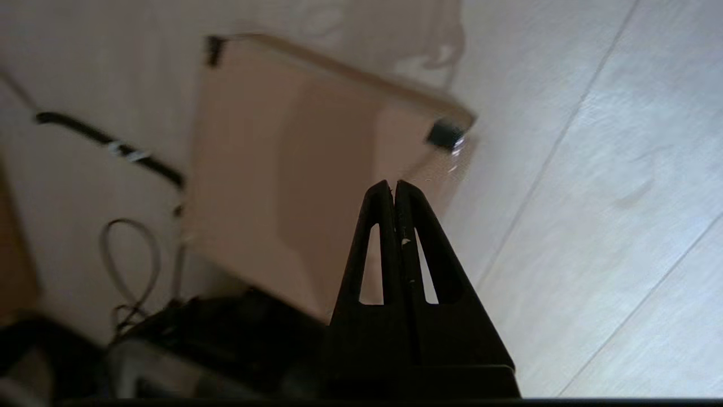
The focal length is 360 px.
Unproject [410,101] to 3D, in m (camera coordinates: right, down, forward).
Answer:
(0.053, -0.116, 0.409)

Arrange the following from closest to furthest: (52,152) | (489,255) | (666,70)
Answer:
(666,70) → (489,255) → (52,152)

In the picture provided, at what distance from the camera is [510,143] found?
0.47m

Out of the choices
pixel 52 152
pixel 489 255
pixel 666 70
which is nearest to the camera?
pixel 666 70

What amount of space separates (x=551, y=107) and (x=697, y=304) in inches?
12.28

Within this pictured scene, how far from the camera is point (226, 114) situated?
1.491 feet

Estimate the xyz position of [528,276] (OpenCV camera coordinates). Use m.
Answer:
(0.240, 0.104, 0.525)

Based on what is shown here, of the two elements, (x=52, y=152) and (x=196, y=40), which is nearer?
(x=196, y=40)

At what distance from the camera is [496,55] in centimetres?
43.7

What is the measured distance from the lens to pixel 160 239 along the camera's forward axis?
0.82 meters

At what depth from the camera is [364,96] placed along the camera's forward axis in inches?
15.43

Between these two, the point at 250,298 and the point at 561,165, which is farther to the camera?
the point at 250,298

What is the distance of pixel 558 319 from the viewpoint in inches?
20.94

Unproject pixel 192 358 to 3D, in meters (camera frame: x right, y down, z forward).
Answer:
(-0.242, 0.219, 0.513)

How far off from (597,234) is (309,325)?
48.7cm

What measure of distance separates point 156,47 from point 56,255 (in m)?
0.80

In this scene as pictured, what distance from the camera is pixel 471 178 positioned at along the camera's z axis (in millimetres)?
502

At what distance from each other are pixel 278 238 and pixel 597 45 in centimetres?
44.1

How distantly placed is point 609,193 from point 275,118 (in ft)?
1.36

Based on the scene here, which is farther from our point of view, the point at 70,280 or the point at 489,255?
the point at 70,280

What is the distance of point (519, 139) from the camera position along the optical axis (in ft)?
1.51

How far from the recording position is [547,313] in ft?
1.76

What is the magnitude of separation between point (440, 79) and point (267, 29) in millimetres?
267
